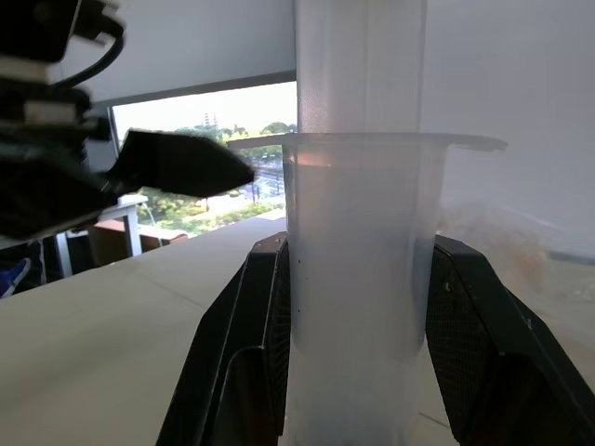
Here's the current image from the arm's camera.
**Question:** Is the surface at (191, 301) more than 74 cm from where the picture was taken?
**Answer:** nope

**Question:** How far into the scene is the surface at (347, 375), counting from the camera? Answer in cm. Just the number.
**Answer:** 8.5

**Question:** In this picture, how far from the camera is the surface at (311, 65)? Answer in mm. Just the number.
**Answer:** 76

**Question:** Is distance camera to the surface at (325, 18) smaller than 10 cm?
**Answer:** yep

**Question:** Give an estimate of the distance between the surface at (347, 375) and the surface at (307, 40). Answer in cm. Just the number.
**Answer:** 7.4

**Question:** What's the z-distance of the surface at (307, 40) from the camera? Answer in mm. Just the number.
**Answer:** 74

